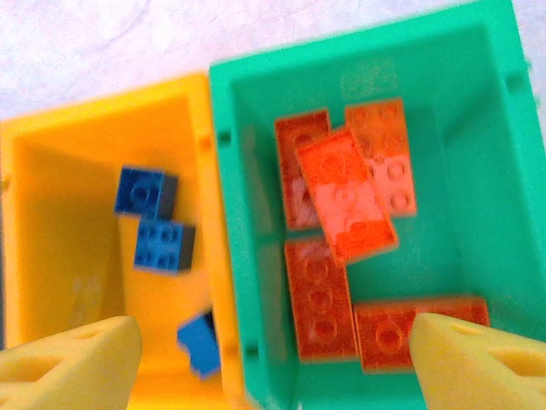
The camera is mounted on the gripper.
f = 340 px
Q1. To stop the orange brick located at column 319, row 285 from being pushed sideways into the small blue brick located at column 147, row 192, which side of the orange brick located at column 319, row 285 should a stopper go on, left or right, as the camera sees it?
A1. left

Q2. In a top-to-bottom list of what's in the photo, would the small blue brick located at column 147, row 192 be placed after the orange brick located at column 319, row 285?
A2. no

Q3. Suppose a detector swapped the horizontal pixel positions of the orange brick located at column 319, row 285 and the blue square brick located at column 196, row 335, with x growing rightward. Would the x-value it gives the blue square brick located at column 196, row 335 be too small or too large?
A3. too large

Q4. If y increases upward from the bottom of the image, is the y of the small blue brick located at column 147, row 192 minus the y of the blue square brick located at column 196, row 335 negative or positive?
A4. positive

